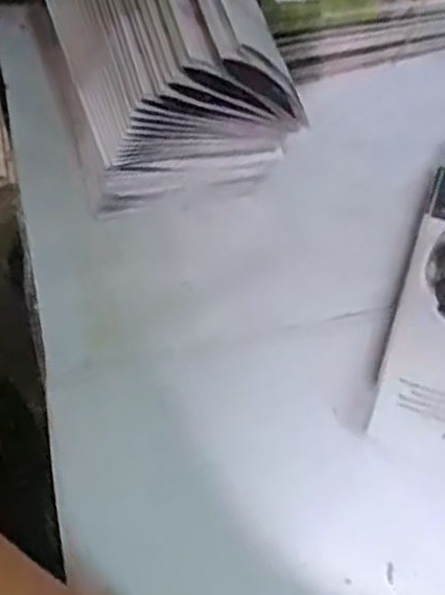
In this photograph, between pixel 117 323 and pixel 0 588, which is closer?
pixel 0 588

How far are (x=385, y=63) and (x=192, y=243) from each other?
184mm

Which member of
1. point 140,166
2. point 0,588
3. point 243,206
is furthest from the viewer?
point 243,206

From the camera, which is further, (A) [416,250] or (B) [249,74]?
(A) [416,250]

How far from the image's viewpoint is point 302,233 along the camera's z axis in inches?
18.57

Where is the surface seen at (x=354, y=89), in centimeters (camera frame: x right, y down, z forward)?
(8.5, -13.4, 52.4)

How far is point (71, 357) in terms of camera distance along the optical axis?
0.431m

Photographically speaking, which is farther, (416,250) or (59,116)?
(59,116)

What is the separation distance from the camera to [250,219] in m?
0.477

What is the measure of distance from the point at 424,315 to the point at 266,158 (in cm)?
12.3

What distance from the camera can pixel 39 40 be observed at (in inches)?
21.14

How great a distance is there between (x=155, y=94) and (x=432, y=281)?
0.586ft

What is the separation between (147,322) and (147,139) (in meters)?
0.101

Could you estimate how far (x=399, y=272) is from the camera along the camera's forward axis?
1.489ft

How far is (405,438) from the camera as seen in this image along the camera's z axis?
0.396 metres

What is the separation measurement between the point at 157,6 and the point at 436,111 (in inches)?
8.54

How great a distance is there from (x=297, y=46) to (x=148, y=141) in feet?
0.458

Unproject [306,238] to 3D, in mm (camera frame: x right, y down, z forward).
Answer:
(48, -34, 470)

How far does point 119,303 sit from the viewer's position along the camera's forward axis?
44.9cm

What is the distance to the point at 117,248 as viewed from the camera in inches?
18.41

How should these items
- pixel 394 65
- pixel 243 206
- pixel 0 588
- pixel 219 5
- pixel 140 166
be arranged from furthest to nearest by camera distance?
pixel 394 65, pixel 243 206, pixel 140 166, pixel 219 5, pixel 0 588

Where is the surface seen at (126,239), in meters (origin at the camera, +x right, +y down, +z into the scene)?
(-0.056, -0.034, 0.471)

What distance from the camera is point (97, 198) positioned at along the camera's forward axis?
481 mm
